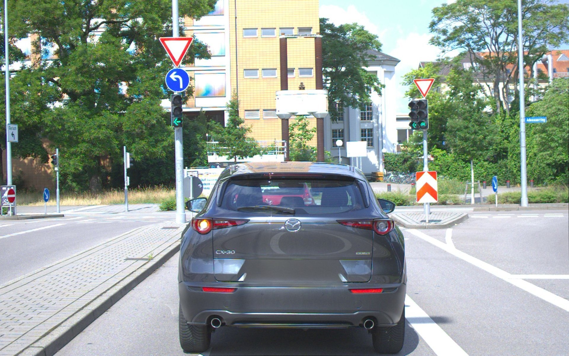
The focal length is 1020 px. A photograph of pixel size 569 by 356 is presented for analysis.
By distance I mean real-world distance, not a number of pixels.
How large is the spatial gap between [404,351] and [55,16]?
56.4 m

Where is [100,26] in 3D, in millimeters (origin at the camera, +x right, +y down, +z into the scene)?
(-13833, -11188, 77234)

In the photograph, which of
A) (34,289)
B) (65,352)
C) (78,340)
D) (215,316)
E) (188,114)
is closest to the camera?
(215,316)

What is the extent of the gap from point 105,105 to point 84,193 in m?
5.89

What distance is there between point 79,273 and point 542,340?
6.46 m

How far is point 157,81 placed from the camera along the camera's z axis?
6488cm

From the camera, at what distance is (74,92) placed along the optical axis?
7435 cm

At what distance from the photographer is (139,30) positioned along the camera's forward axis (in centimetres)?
7409

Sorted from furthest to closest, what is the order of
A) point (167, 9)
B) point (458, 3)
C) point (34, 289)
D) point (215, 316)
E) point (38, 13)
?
point (458, 3)
point (167, 9)
point (38, 13)
point (34, 289)
point (215, 316)

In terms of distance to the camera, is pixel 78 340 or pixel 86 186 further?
pixel 86 186

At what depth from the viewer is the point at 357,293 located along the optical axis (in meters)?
7.18

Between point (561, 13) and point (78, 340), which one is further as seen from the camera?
point (561, 13)

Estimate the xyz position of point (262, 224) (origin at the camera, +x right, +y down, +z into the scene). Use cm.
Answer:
(-15, 35, 721)

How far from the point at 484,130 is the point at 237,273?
43.6 m

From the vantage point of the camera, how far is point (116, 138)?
206 ft

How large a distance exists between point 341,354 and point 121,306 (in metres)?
3.77

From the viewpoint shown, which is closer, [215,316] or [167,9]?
[215,316]

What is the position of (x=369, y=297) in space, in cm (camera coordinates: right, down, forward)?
(62, 88, 727)

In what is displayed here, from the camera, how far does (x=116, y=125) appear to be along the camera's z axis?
206ft

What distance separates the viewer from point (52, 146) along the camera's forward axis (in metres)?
62.4

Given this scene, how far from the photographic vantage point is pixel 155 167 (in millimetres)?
71371

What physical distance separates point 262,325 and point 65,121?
5636 cm

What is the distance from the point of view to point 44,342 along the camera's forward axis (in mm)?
8056
